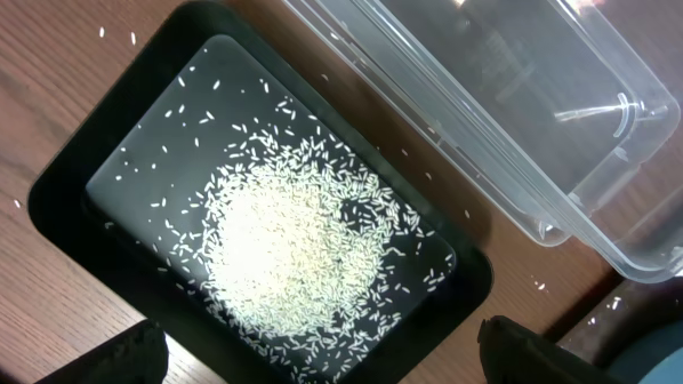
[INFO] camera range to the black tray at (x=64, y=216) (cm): 25.4
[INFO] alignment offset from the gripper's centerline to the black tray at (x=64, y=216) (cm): left by 17.6; down by 4.6
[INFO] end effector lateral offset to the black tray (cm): left by 17.6
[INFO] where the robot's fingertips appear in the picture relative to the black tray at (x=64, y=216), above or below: below
